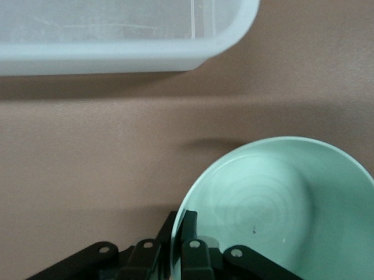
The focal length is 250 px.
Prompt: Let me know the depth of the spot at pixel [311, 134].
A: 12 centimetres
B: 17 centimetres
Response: B

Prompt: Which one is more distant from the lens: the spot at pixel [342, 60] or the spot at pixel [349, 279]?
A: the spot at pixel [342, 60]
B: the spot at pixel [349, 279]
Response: A

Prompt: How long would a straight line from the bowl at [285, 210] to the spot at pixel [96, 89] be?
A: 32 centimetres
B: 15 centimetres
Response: B

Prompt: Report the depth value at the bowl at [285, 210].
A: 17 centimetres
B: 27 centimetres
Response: A

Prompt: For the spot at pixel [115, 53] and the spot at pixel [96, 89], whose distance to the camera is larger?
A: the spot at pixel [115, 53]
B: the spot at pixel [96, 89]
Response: B

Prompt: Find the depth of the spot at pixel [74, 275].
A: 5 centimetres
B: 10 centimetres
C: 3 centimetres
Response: B

